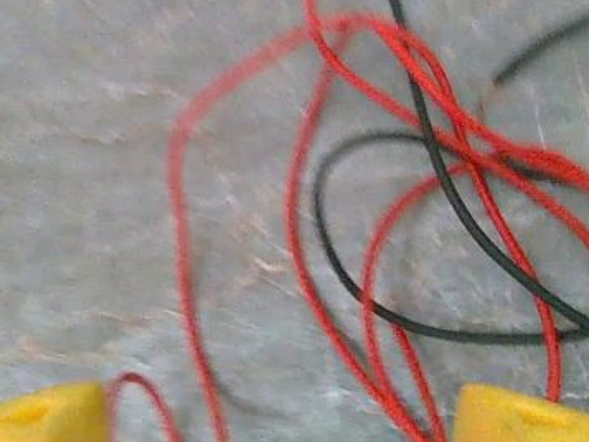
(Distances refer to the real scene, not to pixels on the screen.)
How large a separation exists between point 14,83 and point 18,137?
31 mm

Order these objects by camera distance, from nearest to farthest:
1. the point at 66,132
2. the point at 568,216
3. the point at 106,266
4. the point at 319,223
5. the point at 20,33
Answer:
1. the point at 568,216
2. the point at 319,223
3. the point at 106,266
4. the point at 66,132
5. the point at 20,33

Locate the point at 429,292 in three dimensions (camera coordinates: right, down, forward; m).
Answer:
(0.043, 0.023, 0.209)

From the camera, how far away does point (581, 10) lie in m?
0.197

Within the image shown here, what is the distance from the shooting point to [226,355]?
24.1cm

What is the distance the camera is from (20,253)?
0.301m

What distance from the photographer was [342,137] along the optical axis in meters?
0.230

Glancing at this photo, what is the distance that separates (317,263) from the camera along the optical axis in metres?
0.229

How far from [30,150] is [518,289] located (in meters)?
0.231

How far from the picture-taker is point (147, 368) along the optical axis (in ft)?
0.844

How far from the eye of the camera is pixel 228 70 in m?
0.258

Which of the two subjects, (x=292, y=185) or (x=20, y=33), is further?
(x=20, y=33)

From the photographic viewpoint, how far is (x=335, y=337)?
220mm

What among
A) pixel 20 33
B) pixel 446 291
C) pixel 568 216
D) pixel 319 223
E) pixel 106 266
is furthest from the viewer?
pixel 20 33

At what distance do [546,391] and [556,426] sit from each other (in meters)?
0.114

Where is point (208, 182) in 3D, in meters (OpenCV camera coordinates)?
(-0.034, -0.016, 0.255)

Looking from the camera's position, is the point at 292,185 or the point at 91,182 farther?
the point at 91,182

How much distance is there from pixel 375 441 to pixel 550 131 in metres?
0.112

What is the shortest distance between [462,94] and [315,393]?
111 mm

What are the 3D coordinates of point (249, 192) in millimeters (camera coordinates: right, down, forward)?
(-17, -11, 245)

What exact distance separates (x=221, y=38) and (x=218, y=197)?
0.067 meters

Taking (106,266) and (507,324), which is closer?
(507,324)

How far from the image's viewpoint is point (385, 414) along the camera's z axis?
0.211 metres
